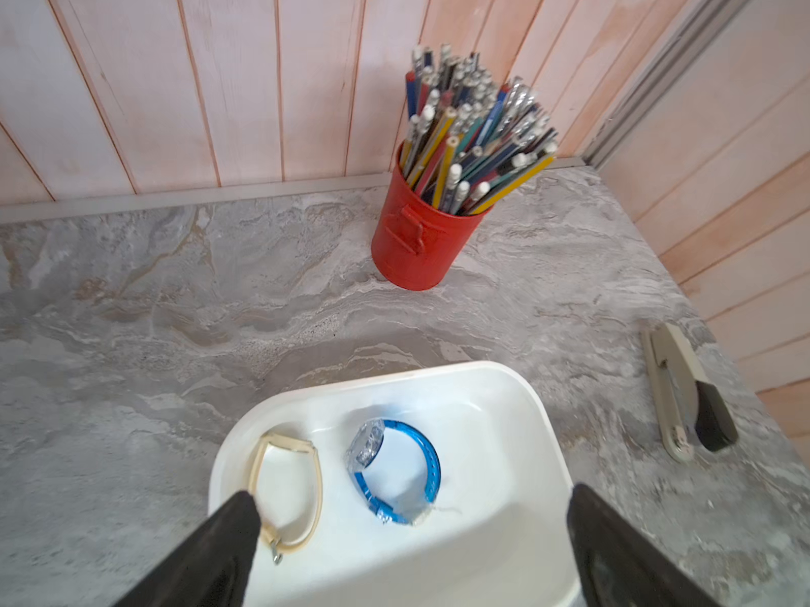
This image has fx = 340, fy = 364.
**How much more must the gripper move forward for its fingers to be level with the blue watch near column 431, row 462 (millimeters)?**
134 millimeters

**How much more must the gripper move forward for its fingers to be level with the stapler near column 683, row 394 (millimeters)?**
236 millimeters

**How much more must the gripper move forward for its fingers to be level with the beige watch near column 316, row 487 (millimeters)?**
110 millimeters

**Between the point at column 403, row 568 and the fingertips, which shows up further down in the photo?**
the point at column 403, row 568

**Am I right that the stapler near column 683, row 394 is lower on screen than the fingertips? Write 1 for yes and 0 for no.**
0

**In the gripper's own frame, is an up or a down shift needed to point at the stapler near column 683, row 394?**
down

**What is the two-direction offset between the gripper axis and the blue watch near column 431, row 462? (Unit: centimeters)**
1.5 centimeters right, 14.2 centimeters down

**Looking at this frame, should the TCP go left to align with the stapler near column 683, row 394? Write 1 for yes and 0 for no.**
0

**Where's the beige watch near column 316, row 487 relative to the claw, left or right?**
left

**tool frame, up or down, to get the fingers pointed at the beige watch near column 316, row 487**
down

